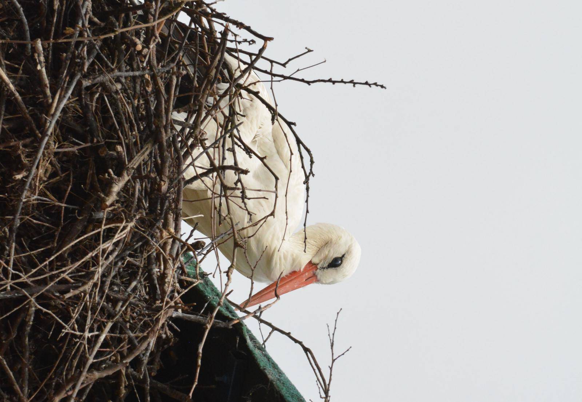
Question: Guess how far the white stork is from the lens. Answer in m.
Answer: Roughly 1.92 m

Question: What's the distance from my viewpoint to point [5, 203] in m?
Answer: Roughly 1.34 m

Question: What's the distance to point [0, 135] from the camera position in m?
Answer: Roughly 1.31 m

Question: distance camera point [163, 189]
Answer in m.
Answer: Roughly 1.33 m

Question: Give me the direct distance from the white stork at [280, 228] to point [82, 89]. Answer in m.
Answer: Roughly 0.69 m

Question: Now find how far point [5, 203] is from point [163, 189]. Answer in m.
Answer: Roughly 0.23 m

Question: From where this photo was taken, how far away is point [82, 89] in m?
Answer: Roughly 1.33 m

